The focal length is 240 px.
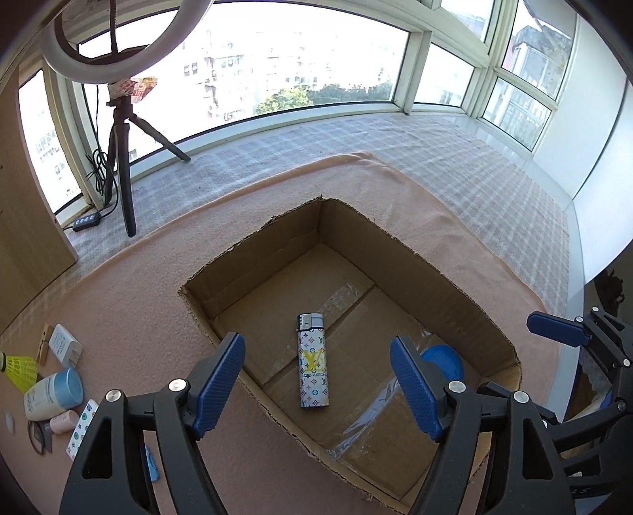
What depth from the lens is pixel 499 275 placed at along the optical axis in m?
0.280

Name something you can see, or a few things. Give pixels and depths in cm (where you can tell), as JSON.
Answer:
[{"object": "black tripod", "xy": [123, 158], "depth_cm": 21.3}, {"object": "patterned lighter", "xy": [313, 365], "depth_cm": 18.1}, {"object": "white charger", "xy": [65, 345]}, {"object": "yellow shuttlecock", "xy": [18, 369]}, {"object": "small pink tube", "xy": [63, 421]}, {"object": "peach cloth", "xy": [139, 285], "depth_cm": 21.6}]

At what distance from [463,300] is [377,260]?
0.091 meters

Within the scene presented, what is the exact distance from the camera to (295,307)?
22.0 cm

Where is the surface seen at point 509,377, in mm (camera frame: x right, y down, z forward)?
(169, 95, 149)

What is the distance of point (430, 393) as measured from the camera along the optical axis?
68 millimetres

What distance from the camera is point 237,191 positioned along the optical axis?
307 millimetres

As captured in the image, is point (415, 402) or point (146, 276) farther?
point (146, 276)

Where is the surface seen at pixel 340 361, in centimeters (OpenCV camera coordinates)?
(1.9, 7.8, 19.6)

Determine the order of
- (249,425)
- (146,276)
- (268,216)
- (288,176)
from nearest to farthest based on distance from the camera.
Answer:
(249,425) → (146,276) → (268,216) → (288,176)

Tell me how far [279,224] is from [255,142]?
0.302 m

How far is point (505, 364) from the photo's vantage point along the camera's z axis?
162 mm

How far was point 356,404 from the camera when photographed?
175 millimetres

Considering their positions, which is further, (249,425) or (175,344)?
(175,344)

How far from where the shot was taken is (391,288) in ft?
0.767

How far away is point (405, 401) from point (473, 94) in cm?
147.9

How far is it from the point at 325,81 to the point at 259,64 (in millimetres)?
217

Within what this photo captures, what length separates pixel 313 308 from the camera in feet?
0.725
